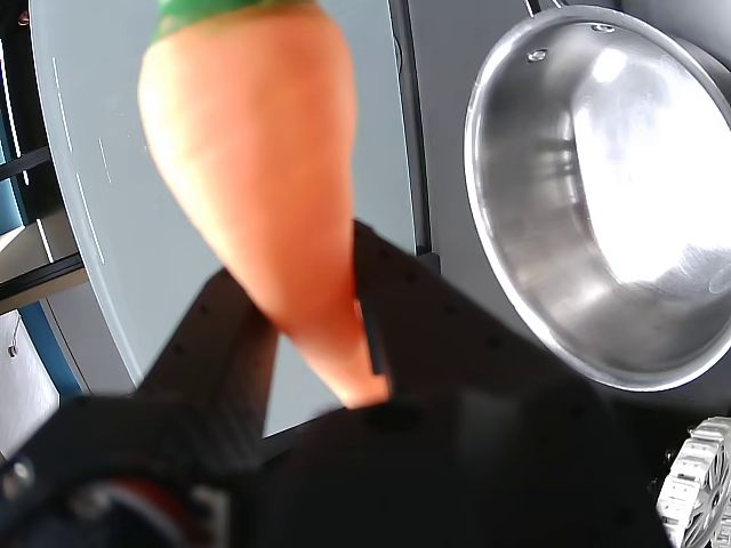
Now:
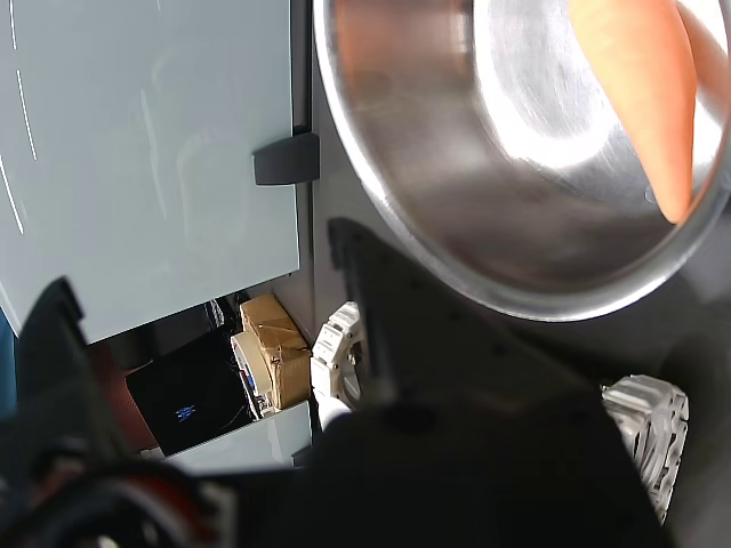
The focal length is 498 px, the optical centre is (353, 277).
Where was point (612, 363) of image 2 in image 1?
[696, 414]
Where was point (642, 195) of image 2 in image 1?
[706, 289]
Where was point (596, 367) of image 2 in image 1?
[684, 417]
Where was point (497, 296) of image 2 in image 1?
[621, 379]
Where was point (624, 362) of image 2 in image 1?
[704, 412]
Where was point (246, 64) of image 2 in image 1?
[373, 197]
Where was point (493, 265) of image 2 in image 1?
[615, 357]
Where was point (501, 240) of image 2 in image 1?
[617, 338]
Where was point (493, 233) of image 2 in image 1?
[611, 334]
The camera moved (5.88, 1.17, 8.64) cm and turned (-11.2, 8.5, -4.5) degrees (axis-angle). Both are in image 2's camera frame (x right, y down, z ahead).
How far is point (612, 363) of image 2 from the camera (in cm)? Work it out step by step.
In image 1: (696, 414)
Lens distortion: too large to triangulate
Depth ≈ 26.0 cm
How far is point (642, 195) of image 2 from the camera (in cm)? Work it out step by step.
In image 1: (706, 289)
Lens distortion: too large to triangulate
Depth ≈ 20.5 cm
